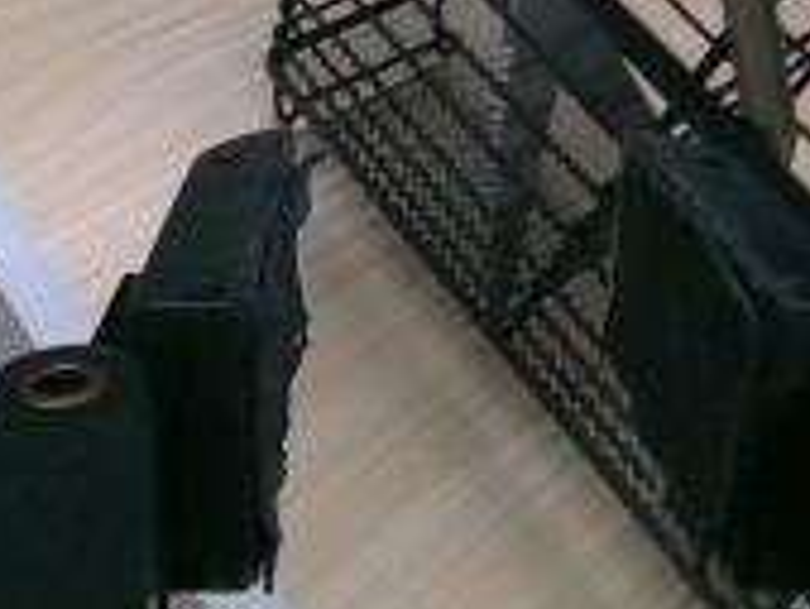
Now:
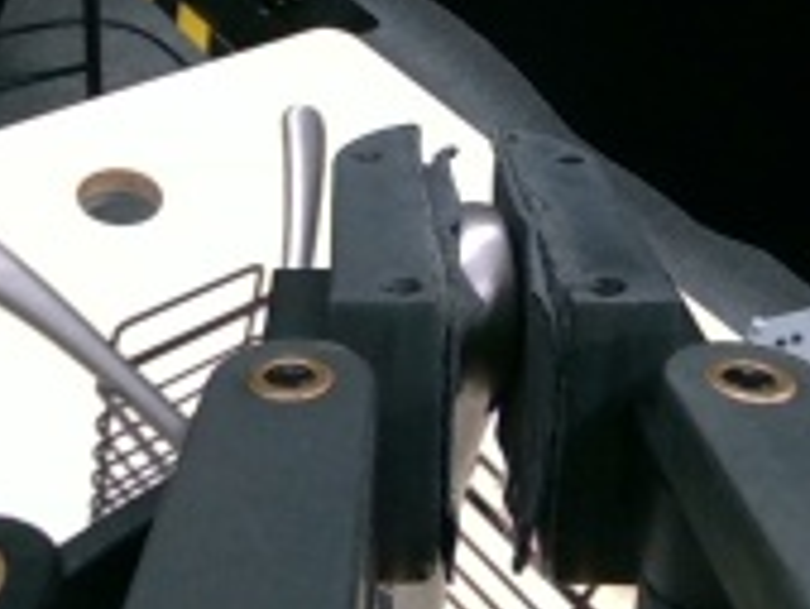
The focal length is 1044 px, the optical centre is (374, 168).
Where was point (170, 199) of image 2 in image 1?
out of view
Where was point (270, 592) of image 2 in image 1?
on the gripper
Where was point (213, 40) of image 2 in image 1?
out of view
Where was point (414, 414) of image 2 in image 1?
on the gripper
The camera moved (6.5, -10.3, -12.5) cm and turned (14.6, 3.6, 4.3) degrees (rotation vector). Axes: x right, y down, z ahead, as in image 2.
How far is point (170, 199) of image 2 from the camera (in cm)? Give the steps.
Match in image 1: out of view, so can't triangulate
Depth by eye ≈ 61.0 cm
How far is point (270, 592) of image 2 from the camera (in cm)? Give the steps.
Match in image 1: it moves with the camera, so can't triangulate
Depth by eye ≈ 5.2 cm
